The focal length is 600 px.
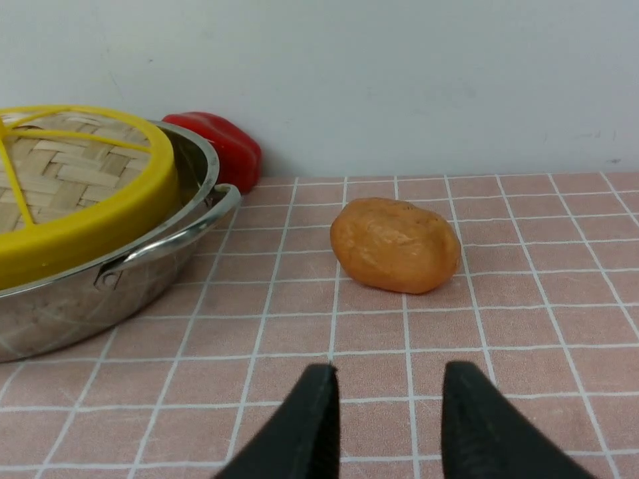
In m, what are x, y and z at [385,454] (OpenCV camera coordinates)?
(0.031, 0.101, 0.281)

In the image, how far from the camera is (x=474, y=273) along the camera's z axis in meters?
0.399

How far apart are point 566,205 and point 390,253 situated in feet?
0.623

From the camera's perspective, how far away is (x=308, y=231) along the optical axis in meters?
0.465

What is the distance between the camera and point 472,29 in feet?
1.545

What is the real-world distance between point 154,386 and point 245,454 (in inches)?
10.59

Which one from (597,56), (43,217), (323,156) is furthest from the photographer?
(323,156)

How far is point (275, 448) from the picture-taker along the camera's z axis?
0.084m

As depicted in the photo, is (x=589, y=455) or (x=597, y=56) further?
(x=597, y=56)

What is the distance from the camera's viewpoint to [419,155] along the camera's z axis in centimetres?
53.6

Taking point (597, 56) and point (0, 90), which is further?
point (0, 90)

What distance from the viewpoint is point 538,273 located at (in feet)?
1.290

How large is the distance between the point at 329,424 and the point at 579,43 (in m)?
0.461

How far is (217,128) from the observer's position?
511mm

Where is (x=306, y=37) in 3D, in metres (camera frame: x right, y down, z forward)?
(-0.010, -0.162, 0.490)

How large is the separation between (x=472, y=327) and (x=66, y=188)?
11.18 inches

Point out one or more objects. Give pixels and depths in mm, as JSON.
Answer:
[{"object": "pot", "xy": [63, 310], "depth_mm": 332}]

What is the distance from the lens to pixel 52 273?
33.4 cm
